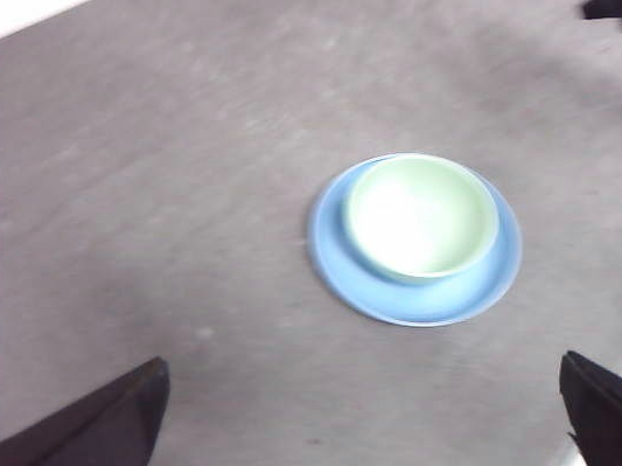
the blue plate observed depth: 19.4 inches
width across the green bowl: 5.2 inches
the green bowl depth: 21.5 inches
